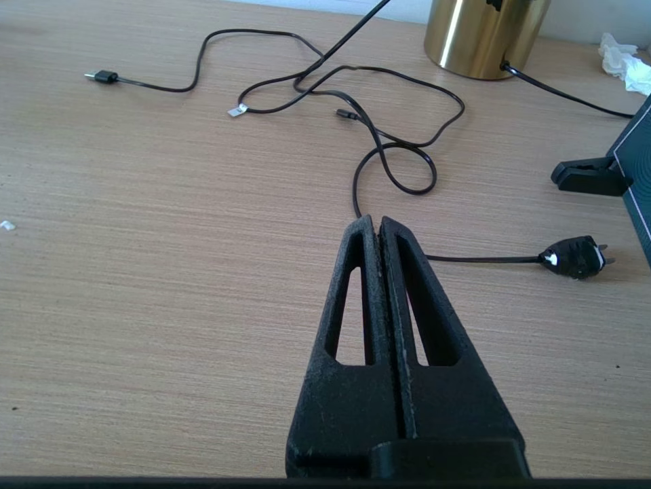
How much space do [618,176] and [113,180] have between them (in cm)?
42.5

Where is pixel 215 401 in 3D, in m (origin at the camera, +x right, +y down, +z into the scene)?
(-0.064, 0.091, 0.256)

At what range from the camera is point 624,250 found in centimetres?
34.1

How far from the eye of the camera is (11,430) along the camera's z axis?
24.2 cm

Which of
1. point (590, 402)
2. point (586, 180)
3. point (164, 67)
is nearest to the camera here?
point (590, 402)

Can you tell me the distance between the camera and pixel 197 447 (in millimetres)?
240

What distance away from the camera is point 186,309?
0.952ft

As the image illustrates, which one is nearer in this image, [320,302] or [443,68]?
[320,302]

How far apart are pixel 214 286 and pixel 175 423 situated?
9.1 cm

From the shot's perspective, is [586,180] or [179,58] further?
[179,58]

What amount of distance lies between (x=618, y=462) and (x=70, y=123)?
48.5 cm

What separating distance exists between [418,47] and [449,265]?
0.303 meters

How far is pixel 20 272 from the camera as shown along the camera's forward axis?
0.992 ft

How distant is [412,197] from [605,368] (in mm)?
185

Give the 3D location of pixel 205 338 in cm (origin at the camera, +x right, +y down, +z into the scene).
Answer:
(-7.6, 6.0, 27.9)

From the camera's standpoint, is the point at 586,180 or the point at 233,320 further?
the point at 586,180

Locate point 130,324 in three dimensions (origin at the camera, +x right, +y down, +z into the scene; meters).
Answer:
(-0.125, 0.051, 0.282)

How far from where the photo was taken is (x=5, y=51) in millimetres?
452

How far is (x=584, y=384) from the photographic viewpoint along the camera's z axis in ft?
0.894

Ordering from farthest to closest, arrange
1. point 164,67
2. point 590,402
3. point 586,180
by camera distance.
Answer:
point 164,67 → point 586,180 → point 590,402

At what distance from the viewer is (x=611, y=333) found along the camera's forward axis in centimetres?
29.5

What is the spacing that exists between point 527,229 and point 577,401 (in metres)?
0.138

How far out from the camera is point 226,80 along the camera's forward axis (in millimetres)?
444
